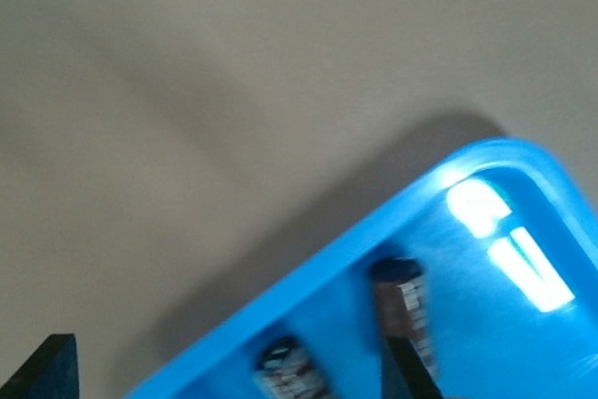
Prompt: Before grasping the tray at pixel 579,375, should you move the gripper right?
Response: yep

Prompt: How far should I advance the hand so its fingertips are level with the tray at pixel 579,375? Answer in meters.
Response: 0.120 metres

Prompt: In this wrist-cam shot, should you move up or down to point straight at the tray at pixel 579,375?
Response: down

